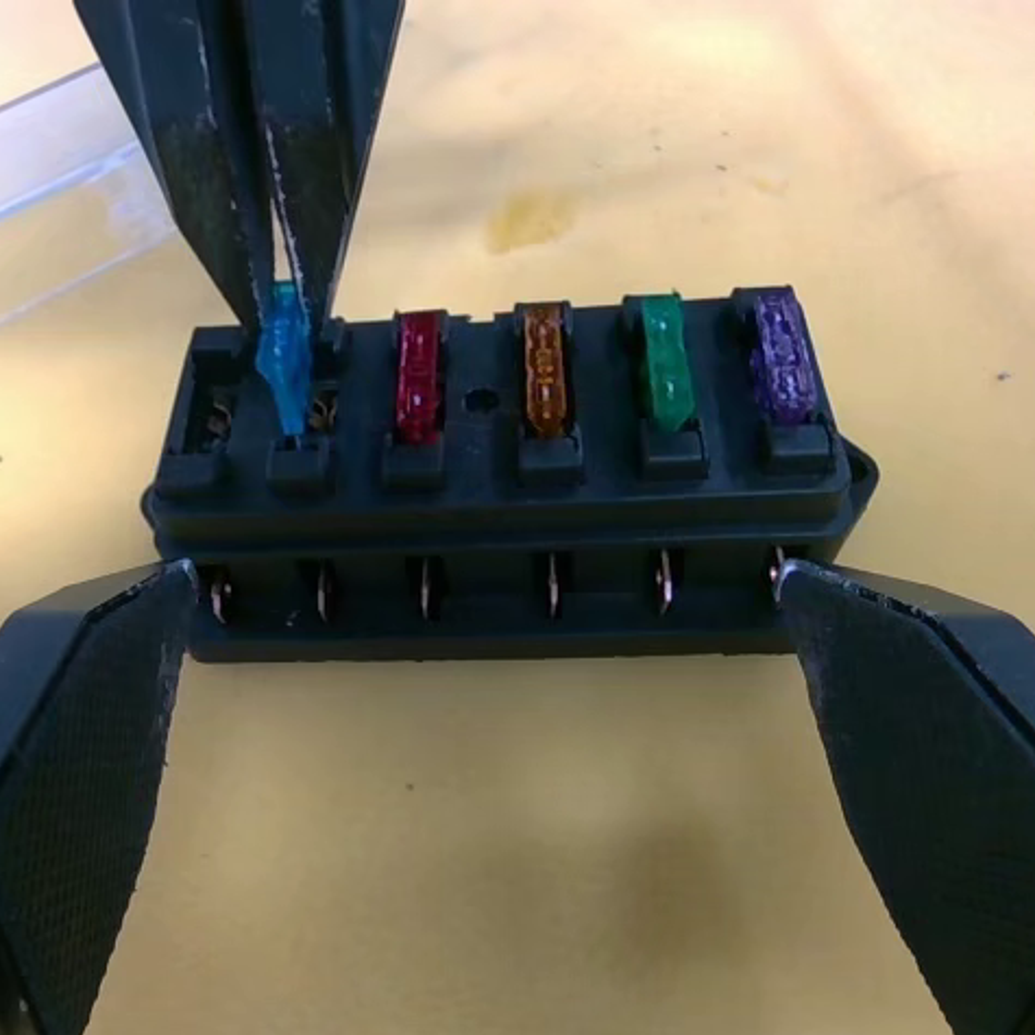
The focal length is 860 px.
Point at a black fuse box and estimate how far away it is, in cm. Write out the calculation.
Position in the image: (619, 534)
Endpoints: (153, 484), (874, 470)
Apparent size = √((874 − 153)² + (484 − 470)²) = 721 px
Actual size ≈ 10.6 cm
Depth = focal length × actual size ÷ apparent size = 860 × 10.6 ÷ 721 = 12.6 cm
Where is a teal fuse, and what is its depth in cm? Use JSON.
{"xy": [670, 397], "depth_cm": 11.8}
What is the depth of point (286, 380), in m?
0.12
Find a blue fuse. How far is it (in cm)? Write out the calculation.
Position in the image: (282, 354)
Endpoints: (283, 282), (283, 434)
Apparent size = 434 − 282 = 152 px
Actual size ≈ 2.2 cm
Depth = focal length × actual size ÷ apparent size = 860 × 2.2 ÷ 152 = 12.4 cm
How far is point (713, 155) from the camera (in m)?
0.19
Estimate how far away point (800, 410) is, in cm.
11.6
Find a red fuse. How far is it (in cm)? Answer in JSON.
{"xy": [417, 327], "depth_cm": 13.1}
